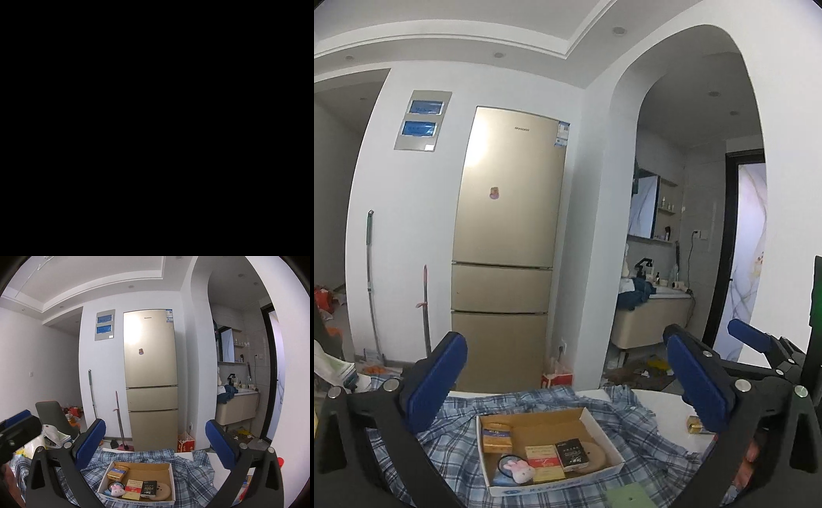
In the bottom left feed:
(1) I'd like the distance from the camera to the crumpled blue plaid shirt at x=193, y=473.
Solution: 32.2 cm
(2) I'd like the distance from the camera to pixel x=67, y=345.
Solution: 260.6 cm
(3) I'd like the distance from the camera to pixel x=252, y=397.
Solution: 122.9 cm
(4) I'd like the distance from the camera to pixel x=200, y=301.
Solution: 111.6 cm
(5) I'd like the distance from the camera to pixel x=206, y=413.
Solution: 129.6 cm
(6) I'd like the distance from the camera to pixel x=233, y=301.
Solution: 130.5 cm
